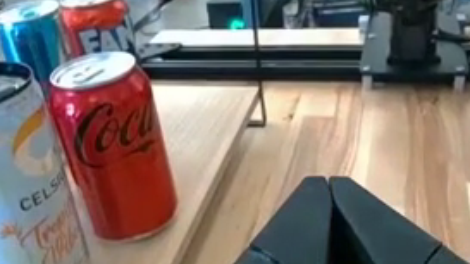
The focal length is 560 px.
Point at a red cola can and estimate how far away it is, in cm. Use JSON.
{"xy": [100, 90], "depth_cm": 34.0}
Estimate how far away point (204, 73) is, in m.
0.731
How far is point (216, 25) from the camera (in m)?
2.238
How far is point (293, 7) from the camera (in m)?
2.921
